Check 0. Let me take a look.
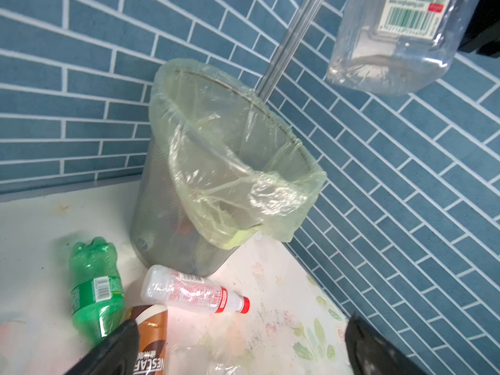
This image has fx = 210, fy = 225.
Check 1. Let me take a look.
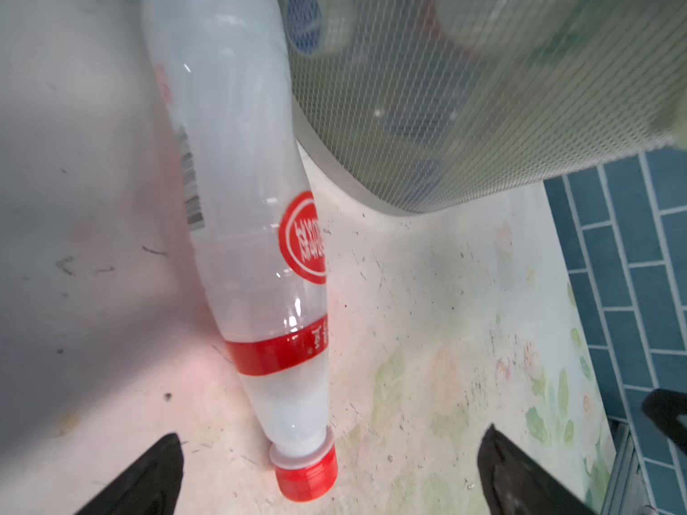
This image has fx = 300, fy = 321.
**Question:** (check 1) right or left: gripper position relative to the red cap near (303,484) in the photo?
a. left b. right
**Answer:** b.

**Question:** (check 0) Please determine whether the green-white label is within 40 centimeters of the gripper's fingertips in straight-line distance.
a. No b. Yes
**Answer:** b.

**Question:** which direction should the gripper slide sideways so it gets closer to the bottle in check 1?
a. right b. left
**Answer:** b.

